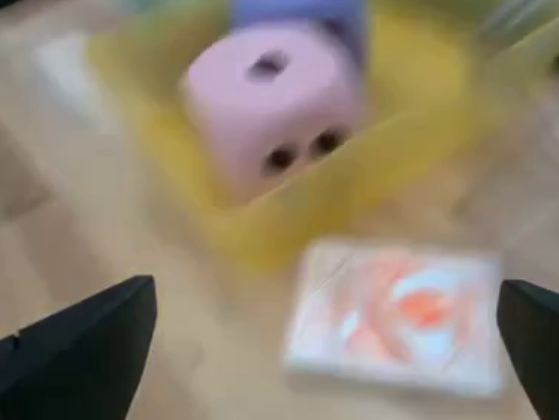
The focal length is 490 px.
Up or down in the image: which way must the orange-and-white card box @ (395, 314) move to reach the pink die?
(a) up
(b) down

(a)

Would moving right or moving left take the gripper toward the orange-and-white card box @ (395, 314)?
(a) left
(b) right

(b)

To get to the orange-and-white card box @ (395, 314) in this view, which way must the pink die slide, left or right?
(a) left
(b) right

(b)

